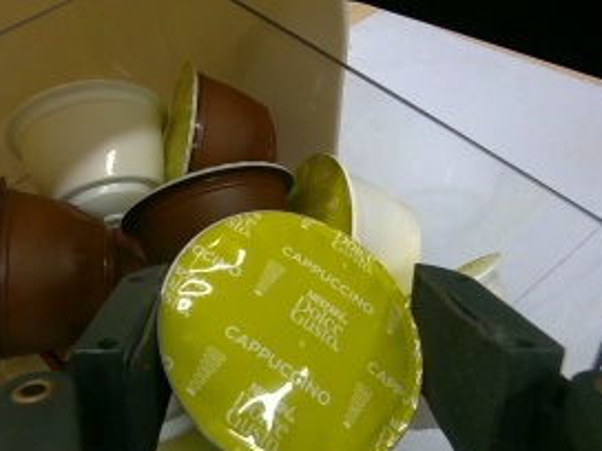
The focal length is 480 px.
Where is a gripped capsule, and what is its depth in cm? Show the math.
Pixel: (291, 345)
Endpoints: (188, 414), (392, 277)
Size in the image = √((392 - 188)² + (414 - 277)²) = 246 px
Actual size ≈ 4.5 cm
Depth = focal length · actual size / size in the image = 480 · 4.5 / 246 = 8.8 cm
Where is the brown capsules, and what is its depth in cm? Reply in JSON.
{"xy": [45, 270], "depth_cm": 11.2}
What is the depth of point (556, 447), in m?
0.07
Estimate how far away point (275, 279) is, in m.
0.09
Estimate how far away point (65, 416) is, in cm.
6.1
